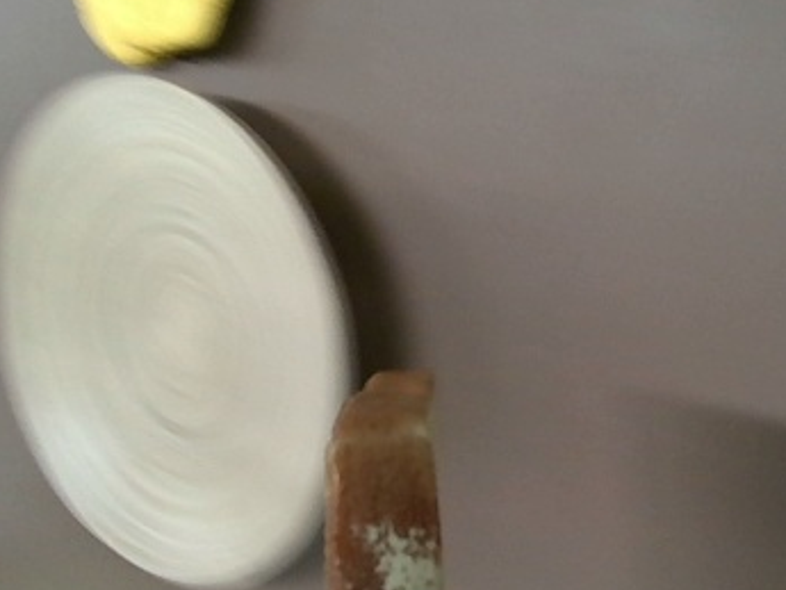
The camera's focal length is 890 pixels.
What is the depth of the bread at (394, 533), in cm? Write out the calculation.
Real span ≈ 1.9 cm
Edges: (324, 533), (440, 533)
Span in pixels = 440 − 324 = 116 px
Depth = focal length × real span ÷ span in pixels = 890 × 1.9 ÷ 116 = 14.6 cm
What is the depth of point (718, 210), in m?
0.363
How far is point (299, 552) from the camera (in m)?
0.542
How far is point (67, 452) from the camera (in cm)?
59.3
